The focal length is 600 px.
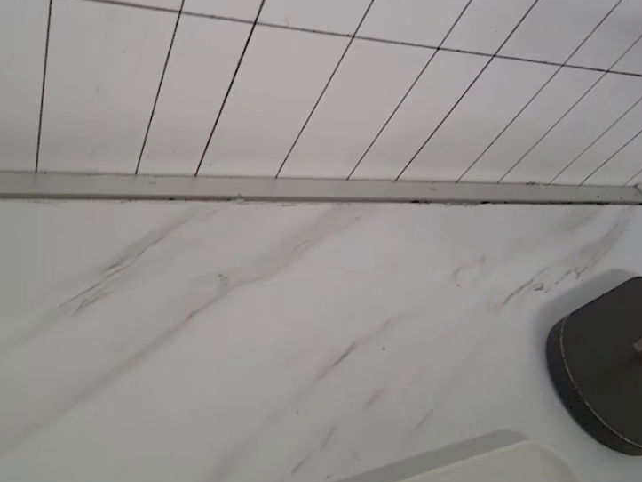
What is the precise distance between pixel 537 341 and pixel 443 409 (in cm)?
13.2

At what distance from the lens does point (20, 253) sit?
1.214 ft

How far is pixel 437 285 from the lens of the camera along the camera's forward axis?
0.530 m

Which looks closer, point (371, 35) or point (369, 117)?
point (371, 35)

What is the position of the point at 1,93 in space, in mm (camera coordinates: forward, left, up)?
(356, 204, 88)

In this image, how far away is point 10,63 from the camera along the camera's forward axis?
1.123ft

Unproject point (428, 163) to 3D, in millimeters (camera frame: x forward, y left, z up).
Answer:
(586, -96, 68)

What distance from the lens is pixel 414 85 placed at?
0.493 meters

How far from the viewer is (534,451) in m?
0.478

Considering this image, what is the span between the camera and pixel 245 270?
1.465 ft

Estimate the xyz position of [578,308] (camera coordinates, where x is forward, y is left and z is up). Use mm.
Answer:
(598, -231, -58)

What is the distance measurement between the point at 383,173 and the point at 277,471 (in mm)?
289

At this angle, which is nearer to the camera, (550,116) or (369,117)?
(369,117)

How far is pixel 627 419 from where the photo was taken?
0.517 metres

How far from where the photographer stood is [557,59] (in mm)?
530

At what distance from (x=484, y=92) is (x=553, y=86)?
2.78 inches

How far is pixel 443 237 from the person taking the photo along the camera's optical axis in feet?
1.857

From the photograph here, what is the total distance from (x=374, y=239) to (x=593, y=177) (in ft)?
1.073

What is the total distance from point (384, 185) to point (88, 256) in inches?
11.35

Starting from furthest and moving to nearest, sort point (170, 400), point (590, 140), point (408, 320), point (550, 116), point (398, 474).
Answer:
point (590, 140), point (550, 116), point (408, 320), point (398, 474), point (170, 400)

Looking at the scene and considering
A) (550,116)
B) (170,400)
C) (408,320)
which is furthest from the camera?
(550,116)

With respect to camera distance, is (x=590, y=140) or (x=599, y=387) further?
(x=590, y=140)

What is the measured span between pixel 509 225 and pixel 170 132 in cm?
35.0
